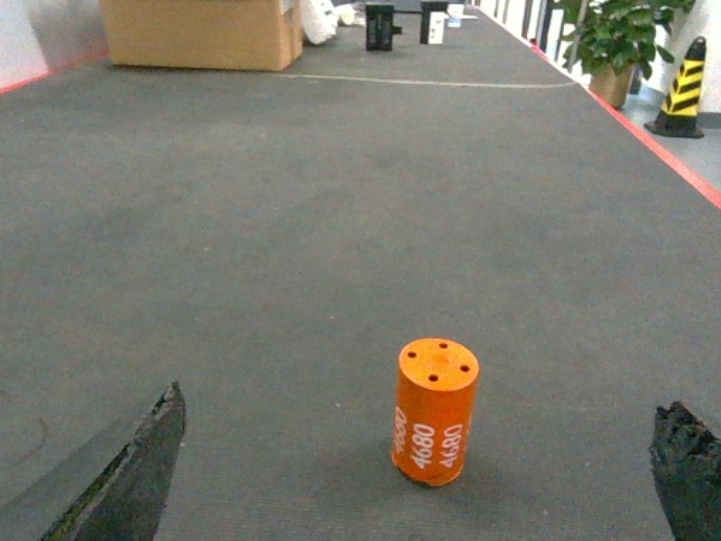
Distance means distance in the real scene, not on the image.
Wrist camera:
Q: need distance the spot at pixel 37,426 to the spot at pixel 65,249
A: 0.271 m
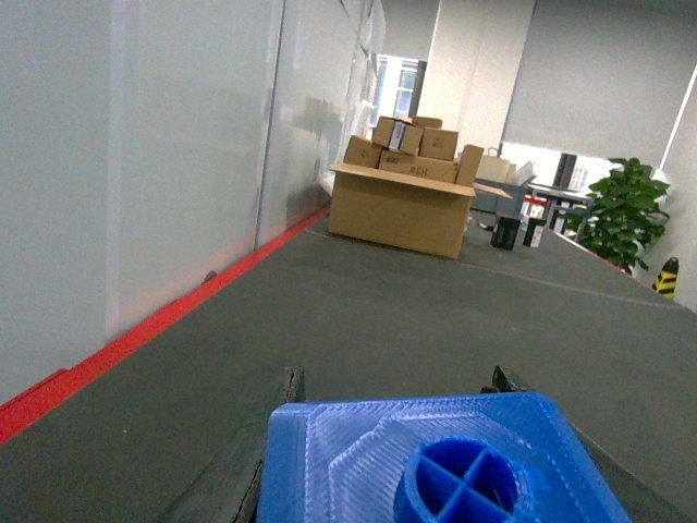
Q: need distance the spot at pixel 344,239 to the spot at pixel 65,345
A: 1.035 m
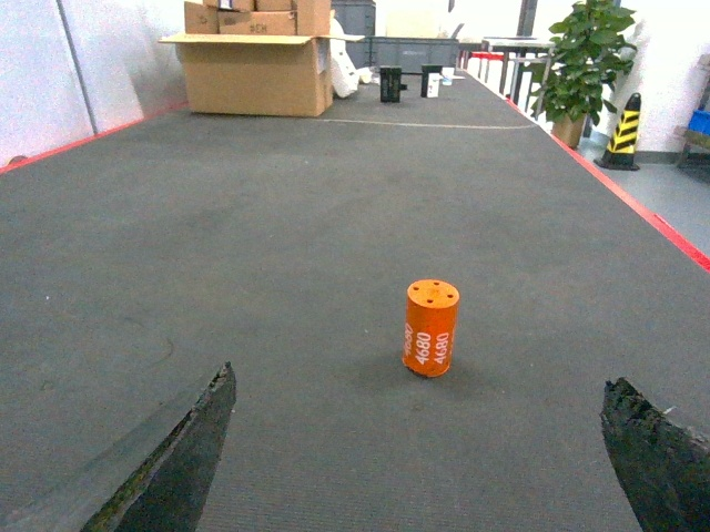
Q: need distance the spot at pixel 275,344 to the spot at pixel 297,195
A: 0.446 m
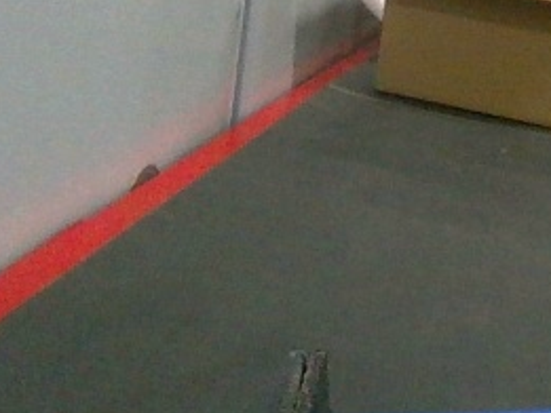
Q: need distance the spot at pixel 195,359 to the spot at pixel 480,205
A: 0.504 m
